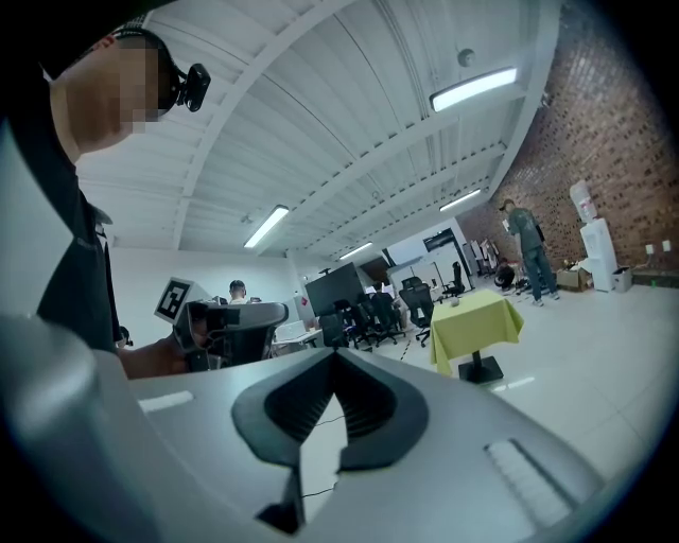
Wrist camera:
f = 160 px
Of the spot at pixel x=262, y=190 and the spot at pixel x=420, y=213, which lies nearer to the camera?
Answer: spot at pixel x=262, y=190
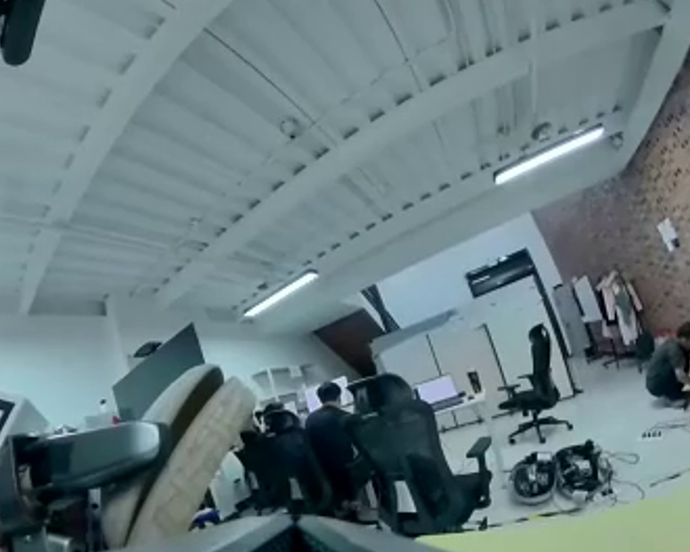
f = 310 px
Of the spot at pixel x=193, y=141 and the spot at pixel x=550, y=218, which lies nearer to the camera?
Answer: spot at pixel x=193, y=141
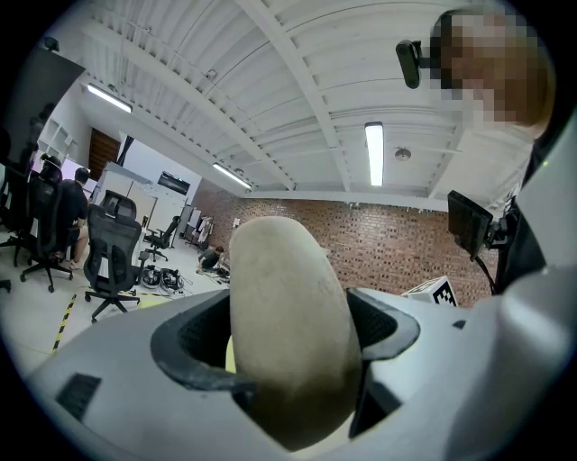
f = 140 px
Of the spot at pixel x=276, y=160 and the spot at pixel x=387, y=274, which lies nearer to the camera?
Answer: spot at pixel x=387, y=274
